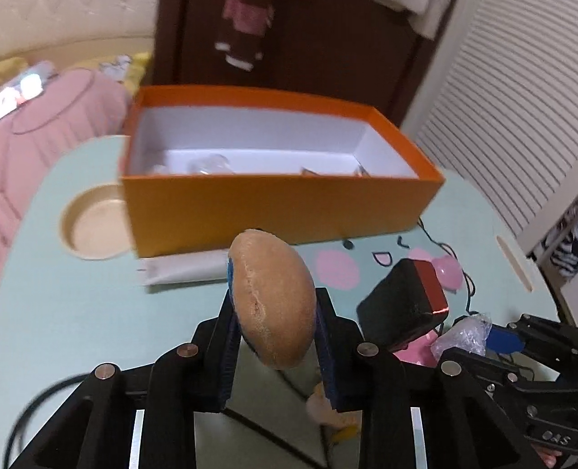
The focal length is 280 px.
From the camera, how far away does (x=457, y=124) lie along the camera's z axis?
66.1cm

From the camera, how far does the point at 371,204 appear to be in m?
0.193

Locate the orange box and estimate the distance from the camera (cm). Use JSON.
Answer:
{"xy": [277, 208], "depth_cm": 16.3}

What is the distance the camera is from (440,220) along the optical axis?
11.42 inches

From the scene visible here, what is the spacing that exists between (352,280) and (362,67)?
0.737 m

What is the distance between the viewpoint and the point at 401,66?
695 millimetres

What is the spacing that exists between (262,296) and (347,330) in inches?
1.30

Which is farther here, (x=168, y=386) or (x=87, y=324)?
(x=87, y=324)

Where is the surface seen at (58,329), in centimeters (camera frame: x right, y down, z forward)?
(-13.3, 5.7, 11.4)

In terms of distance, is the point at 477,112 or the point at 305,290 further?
the point at 477,112

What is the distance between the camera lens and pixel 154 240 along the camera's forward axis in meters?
0.151

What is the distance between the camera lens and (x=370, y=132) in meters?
0.287

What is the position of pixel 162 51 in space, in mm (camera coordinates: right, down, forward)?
(-319, -465, 543)

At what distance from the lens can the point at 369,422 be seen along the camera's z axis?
0.178 ft

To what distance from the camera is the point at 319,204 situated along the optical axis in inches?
6.84

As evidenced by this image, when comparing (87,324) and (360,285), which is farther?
(360,285)

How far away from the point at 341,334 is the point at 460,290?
196mm

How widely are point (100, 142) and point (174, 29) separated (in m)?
0.505
